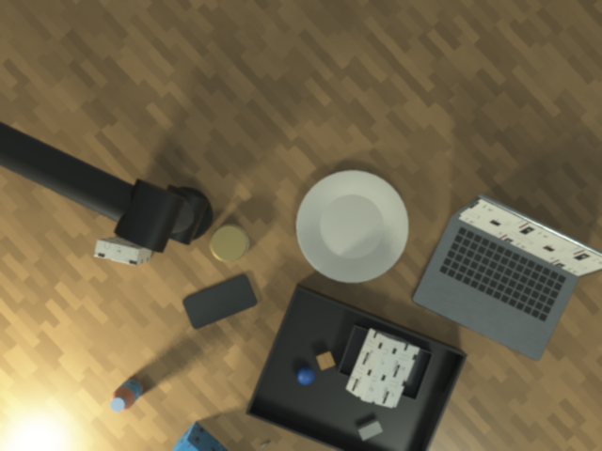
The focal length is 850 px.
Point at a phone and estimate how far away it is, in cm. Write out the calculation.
Location: (219, 302)
Edge pixels: (187, 315), (251, 289)
Size in the image = √((251 − 187)² + (315 − 289)²) = 69 px
Real size ≈ 15.6 cm
Distance from the camera = focal length × real size ÷ size in the image = 850 × 15.6 ÷ 69 = 192.2 cm
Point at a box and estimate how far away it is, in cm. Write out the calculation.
Location: (382, 368)
Edge pixels: (369, 401), (395, 336)
Size in the image = √((395 − 369)² + (401 − 336)²) = 70 px
Real size ≈ 15.1 cm
Distance from the camera = focal length × real size ÷ size in the image = 850 × 15.1 ÷ 70 = 183.4 cm
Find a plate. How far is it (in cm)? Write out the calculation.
Location: (352, 226)
Edge pixels: (296, 226), (407, 226)
Size in the image = 407 − 296 = 111 px
Real size ≈ 24.7 cm
Distance from the camera = focal length × real size ÷ size in the image = 850 × 24.7 ÷ 111 = 189.1 cm
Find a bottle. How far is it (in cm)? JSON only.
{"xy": [126, 395], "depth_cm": 180.4}
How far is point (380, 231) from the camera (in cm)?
191.5
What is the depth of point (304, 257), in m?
1.920
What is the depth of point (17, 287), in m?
1.922
